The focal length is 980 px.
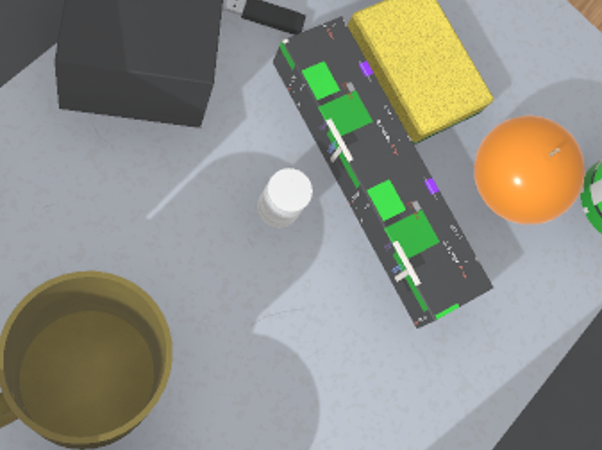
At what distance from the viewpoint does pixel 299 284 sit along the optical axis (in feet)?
2.010

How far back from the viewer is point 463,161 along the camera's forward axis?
65.5 centimetres

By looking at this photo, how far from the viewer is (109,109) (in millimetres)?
603

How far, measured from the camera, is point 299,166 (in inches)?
24.84

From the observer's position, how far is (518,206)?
1.980 feet

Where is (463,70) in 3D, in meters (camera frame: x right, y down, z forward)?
(0.108, -0.103, 0.643)

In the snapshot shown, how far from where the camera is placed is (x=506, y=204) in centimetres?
60.8

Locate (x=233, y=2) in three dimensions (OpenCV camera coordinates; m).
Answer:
(-0.045, -0.147, 0.641)

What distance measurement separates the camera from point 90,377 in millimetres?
572

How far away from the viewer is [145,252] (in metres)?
0.599

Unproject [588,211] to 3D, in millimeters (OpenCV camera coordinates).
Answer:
(193, -9, 651)

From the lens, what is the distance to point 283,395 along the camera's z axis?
1.952ft
